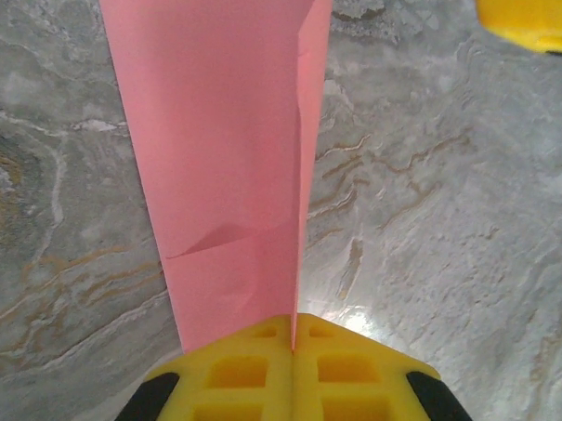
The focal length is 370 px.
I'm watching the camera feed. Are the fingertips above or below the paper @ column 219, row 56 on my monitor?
In the frame, the fingertips are below the paper @ column 219, row 56.
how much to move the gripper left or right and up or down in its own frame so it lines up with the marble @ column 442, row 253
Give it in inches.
The gripper should go 2.7 in to the right and 0.8 in down.
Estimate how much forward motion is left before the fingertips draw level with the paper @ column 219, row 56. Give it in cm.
Close to 6.7 cm.
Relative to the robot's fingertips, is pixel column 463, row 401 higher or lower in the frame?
Pixel column 463, row 401 is lower in the frame.
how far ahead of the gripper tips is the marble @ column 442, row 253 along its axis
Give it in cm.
6.8 cm forward.
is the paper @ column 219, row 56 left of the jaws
yes
